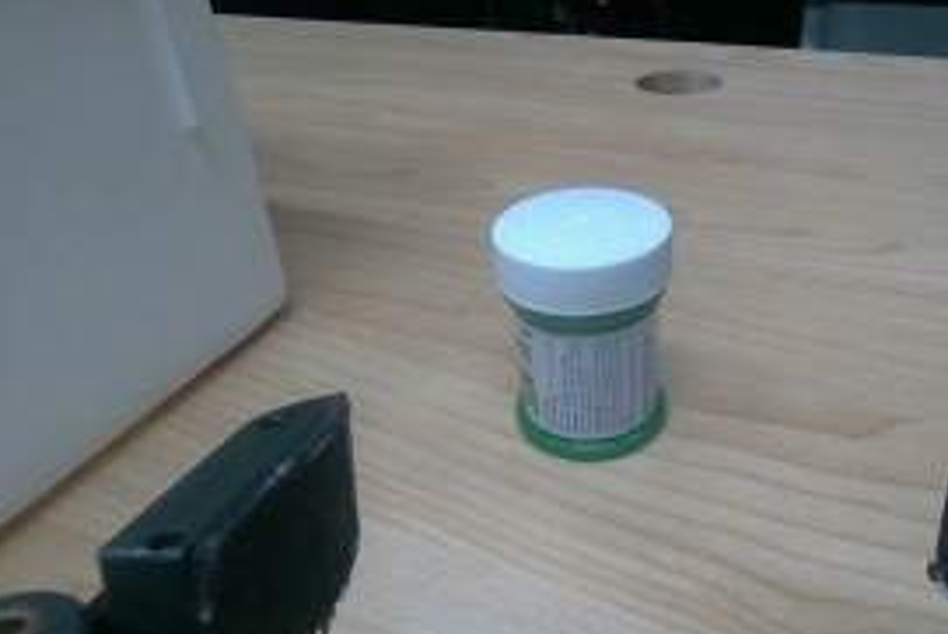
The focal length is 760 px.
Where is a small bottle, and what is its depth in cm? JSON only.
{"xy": [582, 239], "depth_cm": 16.4}
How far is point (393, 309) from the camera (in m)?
0.250
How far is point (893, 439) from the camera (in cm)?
18.9
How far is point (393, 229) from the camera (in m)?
0.300
